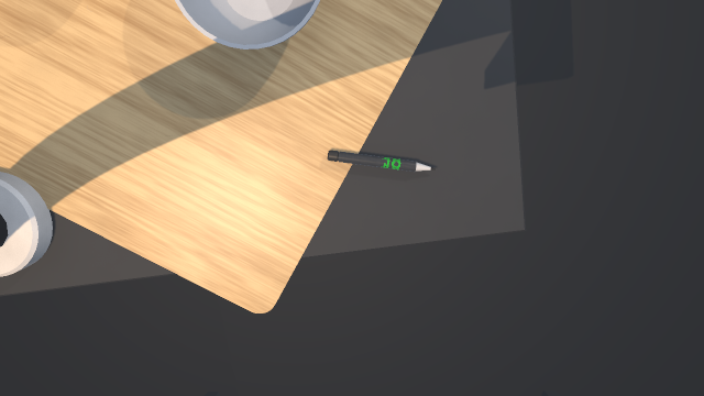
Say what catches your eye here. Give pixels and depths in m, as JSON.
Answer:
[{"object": "pen", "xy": [376, 161], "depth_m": 0.372}]

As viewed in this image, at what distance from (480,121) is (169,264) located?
0.969 ft

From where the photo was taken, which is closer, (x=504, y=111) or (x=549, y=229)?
(x=504, y=111)

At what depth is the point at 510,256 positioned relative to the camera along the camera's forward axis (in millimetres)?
1370

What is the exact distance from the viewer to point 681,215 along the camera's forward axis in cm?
133.1

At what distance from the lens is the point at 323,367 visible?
1.460 metres

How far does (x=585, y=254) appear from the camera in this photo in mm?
1363

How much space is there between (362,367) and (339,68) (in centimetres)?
127.1

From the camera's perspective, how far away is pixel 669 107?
127.0 cm

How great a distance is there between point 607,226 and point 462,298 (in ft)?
1.566

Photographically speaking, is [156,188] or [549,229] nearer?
[156,188]

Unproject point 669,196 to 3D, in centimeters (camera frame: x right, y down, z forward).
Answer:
(92.4, -0.5, 132.1)

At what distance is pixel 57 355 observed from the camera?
1.475m

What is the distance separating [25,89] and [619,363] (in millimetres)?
1654

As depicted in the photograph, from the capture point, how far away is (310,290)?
140.8 cm

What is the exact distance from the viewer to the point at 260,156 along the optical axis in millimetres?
382

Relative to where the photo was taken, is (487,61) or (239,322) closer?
(487,61)

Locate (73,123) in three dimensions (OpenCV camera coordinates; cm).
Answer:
(-23.4, -6.2, 38.0)
